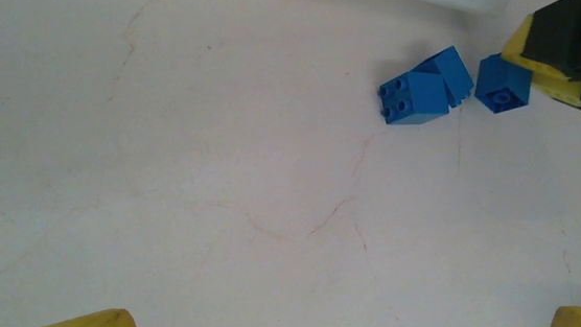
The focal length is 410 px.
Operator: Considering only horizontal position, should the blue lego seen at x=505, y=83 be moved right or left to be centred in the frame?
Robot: left
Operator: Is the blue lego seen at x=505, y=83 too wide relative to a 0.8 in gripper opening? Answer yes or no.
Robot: yes
